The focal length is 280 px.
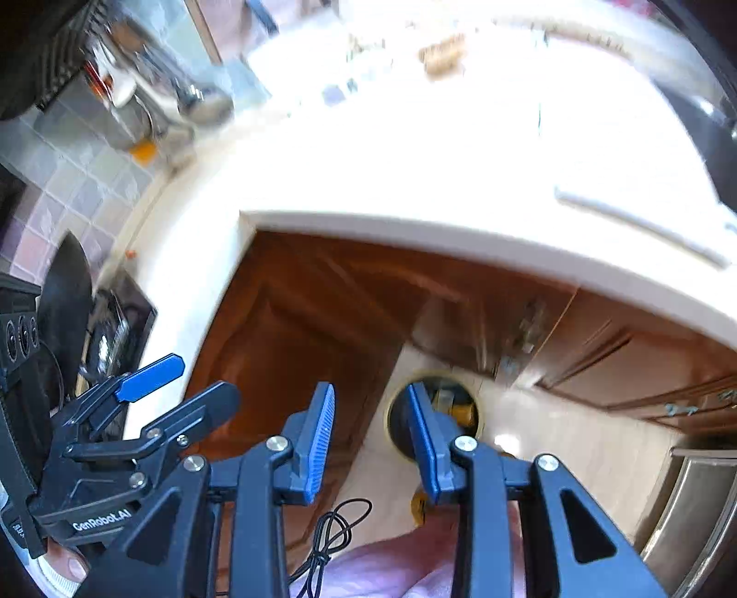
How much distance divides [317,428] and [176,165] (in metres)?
0.820

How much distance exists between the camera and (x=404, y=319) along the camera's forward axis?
532 mm

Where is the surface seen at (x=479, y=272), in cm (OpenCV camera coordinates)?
(8.3, -3.2, 20.0)

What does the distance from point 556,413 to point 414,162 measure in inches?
30.49

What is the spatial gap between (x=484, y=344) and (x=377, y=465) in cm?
59.8

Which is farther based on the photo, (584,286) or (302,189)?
(302,189)

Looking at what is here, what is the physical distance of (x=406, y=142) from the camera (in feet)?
0.700

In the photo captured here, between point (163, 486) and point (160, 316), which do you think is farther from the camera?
point (160, 316)

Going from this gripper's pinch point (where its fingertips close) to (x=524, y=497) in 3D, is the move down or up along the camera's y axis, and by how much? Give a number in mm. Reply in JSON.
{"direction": "down", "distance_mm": 17}

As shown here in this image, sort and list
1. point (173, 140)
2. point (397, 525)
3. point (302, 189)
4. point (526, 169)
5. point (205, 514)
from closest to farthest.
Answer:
point (205, 514)
point (526, 169)
point (302, 189)
point (173, 140)
point (397, 525)

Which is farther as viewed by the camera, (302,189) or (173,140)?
(173,140)

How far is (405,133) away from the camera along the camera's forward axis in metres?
0.220

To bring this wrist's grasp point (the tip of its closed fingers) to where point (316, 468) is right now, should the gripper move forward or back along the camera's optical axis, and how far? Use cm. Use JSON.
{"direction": "back", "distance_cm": 5.5}

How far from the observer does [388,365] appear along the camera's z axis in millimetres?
838

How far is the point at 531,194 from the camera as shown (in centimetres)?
15.1

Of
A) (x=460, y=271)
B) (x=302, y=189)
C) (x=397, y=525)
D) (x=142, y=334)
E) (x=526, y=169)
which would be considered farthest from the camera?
(x=397, y=525)

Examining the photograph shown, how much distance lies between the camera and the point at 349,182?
0.220 meters

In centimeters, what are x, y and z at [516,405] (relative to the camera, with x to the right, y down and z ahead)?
(41.8, 25.9, 70.1)

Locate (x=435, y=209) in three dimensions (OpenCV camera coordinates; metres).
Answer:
(0.043, -0.071, 0.175)

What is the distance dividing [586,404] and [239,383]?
2.686ft

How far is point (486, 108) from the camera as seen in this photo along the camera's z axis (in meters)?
0.196

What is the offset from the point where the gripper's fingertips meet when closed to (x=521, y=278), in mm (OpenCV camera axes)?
(106, -62, 48)

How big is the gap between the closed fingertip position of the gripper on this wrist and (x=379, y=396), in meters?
0.759

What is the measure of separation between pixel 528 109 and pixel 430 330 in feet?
1.305

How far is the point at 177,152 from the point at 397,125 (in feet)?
1.961

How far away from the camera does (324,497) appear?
0.712 m

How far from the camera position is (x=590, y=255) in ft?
0.402
